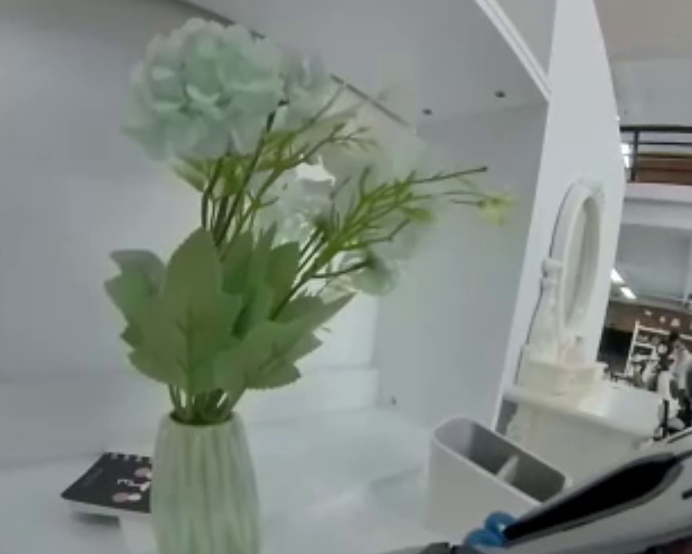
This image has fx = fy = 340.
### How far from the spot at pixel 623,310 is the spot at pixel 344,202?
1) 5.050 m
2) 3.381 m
1

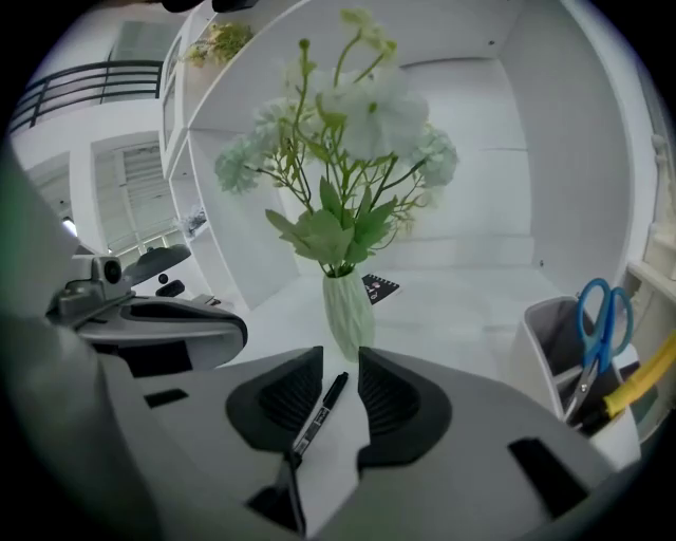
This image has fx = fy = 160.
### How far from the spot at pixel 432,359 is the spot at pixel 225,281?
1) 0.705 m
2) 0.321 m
1

